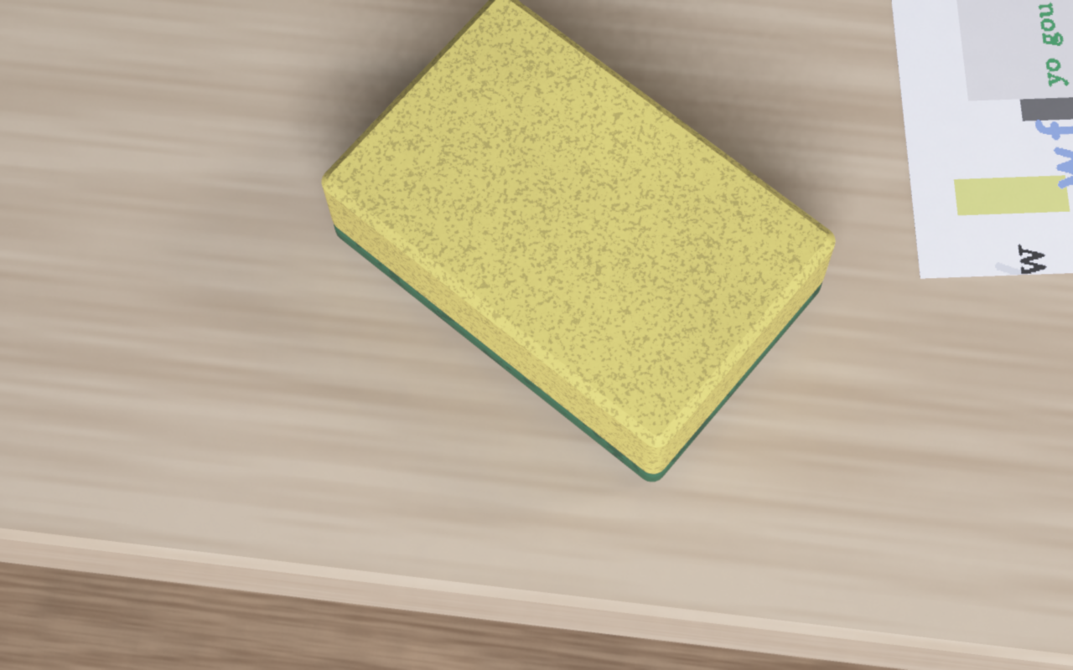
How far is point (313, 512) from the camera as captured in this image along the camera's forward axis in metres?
0.45

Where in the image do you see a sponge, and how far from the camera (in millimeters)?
(577, 234), 436 millimeters

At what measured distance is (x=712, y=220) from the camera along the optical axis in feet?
1.43

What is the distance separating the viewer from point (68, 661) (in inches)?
52.04

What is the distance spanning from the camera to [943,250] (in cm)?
46.5

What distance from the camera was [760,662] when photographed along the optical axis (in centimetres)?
131.4

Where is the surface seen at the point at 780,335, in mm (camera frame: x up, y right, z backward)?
(0, 55, -456)

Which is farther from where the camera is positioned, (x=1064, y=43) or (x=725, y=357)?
(x=1064, y=43)

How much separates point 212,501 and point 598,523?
0.09 meters

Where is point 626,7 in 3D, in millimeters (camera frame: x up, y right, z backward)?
(80, 22, -488)

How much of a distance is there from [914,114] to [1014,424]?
3.11 inches

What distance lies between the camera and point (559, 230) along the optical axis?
43.6cm

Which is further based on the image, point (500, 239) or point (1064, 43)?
point (1064, 43)

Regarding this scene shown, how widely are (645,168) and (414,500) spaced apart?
0.09 meters

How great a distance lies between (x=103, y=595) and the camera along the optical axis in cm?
133.6

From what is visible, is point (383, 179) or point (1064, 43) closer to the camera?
point (383, 179)

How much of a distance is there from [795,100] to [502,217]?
0.284ft

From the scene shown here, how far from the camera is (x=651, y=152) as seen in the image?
1.449 feet
